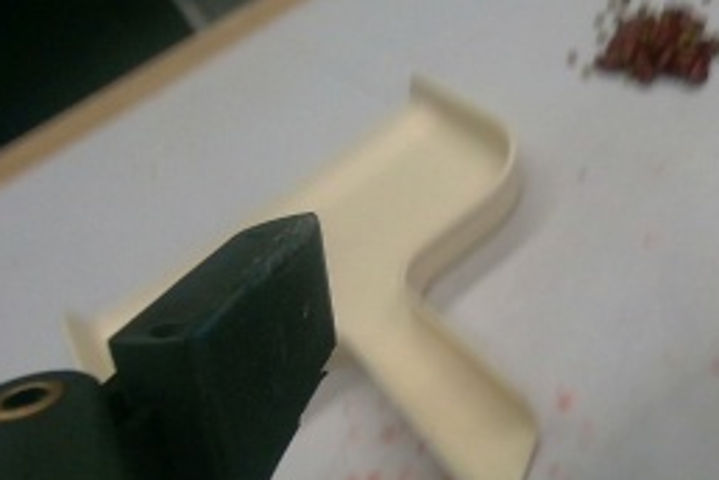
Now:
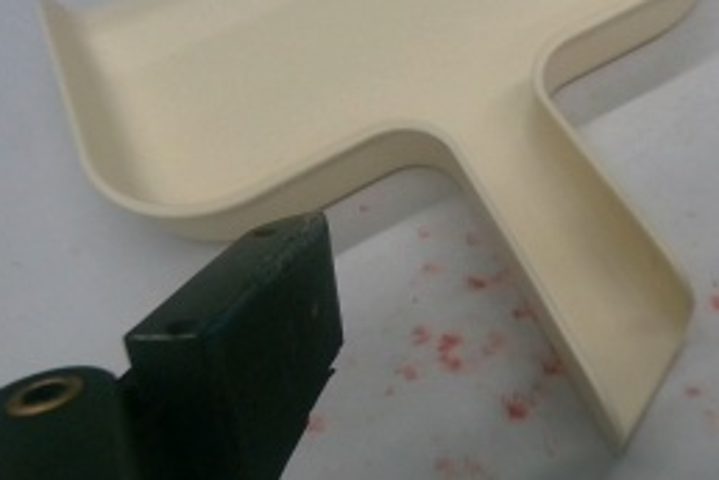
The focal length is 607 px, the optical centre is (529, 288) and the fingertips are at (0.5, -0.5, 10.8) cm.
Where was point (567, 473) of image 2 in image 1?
out of view
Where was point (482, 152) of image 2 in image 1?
[384, 338]
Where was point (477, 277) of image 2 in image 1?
[388, 431]
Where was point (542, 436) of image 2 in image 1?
out of view
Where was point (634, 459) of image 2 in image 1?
out of view
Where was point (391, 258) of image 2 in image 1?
[324, 431]
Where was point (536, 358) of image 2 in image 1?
out of view
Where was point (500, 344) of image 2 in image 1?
[409, 475]
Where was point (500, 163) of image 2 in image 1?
[397, 343]
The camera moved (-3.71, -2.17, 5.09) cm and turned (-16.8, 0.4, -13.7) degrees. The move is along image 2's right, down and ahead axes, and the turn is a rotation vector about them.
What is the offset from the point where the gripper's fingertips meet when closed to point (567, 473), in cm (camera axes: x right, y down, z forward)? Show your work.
In image 1: out of view, so can't triangulate
Estimated depth ≈ 12.9 cm
Right of the camera = (x − centre x) × depth / focal length = (567 − 529) × 12.9 / 607 = 0.8 cm
Down from the camera = (y − centre y) × depth / focal length = (473 − 288) × 12.9 / 607 = 3.9 cm
From the fingertips = (right, down, depth) − fingertips = (0.8, 3.9, 12.9) − (0.5, -0.5, 10.8) = (0.3, 4.4, 2.1) cm
If I closed now, would that point be between the fingertips? no
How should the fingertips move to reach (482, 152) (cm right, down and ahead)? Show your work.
In image 1: (384, 338)
Lens distortion: small
With the camera's turn undone = (384, 338) rotated by (16.8, -0.4, 13.7) degrees = (389, 122)
Disparity in x = 389 − 482 = -93 px
Pixels from centre = 389 − 529 = -140 px
Depth = (focal length × move right − pixels from centre × move ahead) / disparity = (607 × (-3.71) − (-140) × 5.09) / (-93) = (-2251.97 − (-712.6)) / (-93) = -1539.37 / (-93) = 16.6 cm
Right of the camera = (x − centre x) × depth / focal length = (482 − 529) × 16.6 / 607 = -1.3 cm
Down from the camera = (y − centre y) × depth / focal length = (152 − 288) × 16.6 / 607 = -3.7 cm
From the fingertips = (right, down, depth) − fingertips = (-1.3, -3.7, 16.6) − (0.5, -0.5, 10.8) = (-1.8, -3.2, 5.8) cm
If I closed now, would that point be between the fingertips? no
